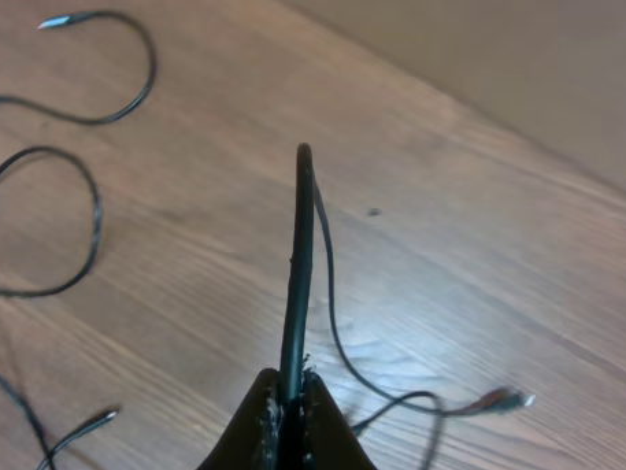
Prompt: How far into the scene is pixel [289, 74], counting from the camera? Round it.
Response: 45 centimeters.

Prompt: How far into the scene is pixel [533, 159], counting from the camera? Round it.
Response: 46 centimeters.

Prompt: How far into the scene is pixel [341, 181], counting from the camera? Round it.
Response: 43 centimeters.

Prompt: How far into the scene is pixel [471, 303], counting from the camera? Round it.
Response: 42 centimeters.

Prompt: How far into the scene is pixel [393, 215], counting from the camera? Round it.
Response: 43 centimeters.

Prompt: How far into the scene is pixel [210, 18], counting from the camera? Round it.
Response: 46 centimeters.

